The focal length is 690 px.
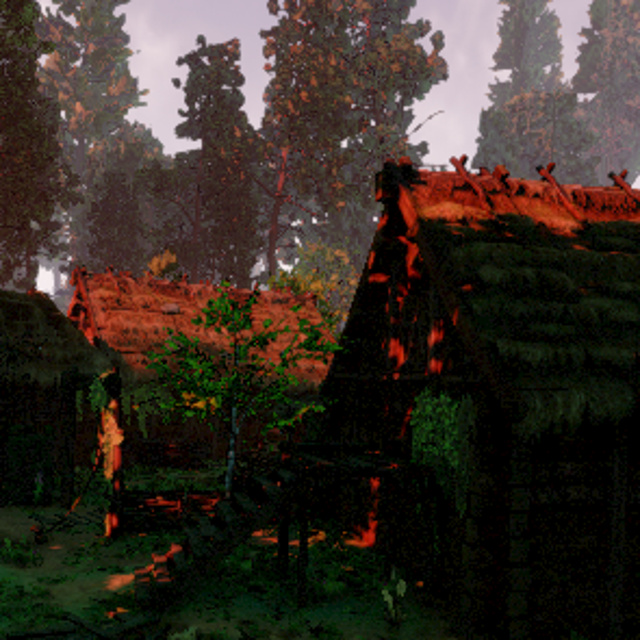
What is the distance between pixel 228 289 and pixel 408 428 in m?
21.4

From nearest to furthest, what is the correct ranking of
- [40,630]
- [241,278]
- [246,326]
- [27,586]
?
[40,630] < [27,586] < [246,326] < [241,278]

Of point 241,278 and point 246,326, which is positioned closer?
point 246,326

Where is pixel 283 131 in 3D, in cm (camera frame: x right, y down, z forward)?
(-432, -1964, 7476)

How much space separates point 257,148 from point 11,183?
2592 cm

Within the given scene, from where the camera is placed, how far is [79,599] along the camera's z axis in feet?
33.7

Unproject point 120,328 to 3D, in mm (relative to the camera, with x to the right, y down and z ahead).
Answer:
(-8374, 404, 28065)

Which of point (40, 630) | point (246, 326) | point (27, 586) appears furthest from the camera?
point (246, 326)

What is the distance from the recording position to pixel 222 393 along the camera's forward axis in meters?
13.5

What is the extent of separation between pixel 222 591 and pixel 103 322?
19.1 meters

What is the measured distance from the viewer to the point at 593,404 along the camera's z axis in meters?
10.4

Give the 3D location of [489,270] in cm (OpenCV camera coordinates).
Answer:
(276, -79, 1217)

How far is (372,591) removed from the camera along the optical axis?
11742 millimetres

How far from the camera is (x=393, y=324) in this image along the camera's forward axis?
15331 millimetres

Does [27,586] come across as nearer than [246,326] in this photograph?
Yes

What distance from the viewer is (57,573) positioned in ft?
38.6

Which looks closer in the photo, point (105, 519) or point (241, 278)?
point (105, 519)

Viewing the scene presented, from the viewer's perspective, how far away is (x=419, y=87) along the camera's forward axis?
3036 inches

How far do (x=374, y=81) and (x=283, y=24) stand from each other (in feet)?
36.2

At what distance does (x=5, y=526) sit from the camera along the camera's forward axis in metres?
15.0

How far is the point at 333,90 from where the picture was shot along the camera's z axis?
7337 centimetres

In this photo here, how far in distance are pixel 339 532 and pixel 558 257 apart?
7.85 m

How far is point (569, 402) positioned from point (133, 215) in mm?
66684
